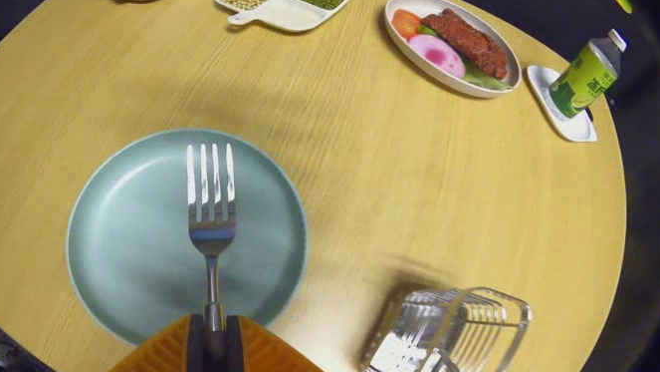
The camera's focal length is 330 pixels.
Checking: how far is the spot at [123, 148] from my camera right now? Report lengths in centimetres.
Roughly 23.3 centimeters.
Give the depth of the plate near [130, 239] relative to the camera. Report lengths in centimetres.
Roughly 23.2 centimeters.
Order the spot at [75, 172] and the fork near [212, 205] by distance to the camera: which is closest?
The fork near [212, 205].
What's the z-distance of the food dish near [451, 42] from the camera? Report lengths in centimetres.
Roughly 37.0 centimeters.
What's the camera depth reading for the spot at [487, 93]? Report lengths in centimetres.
Roughly 34.4 centimeters.
